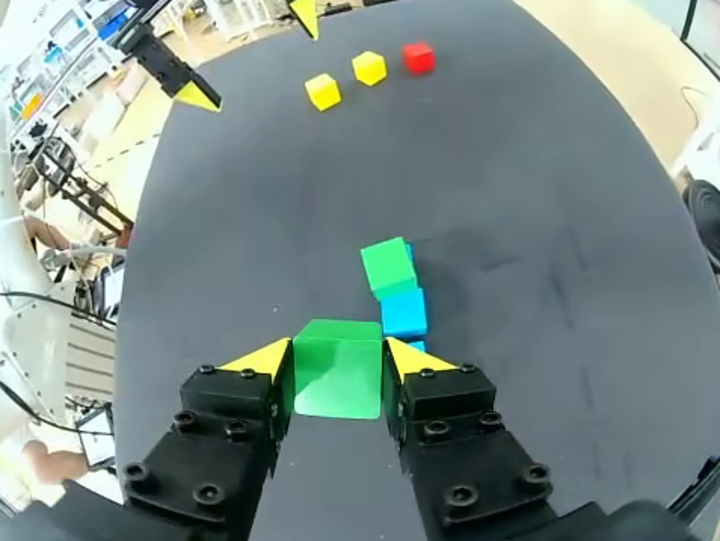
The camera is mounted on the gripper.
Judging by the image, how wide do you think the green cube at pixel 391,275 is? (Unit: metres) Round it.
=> 0.03 metres
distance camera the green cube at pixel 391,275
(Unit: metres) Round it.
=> 0.20 metres
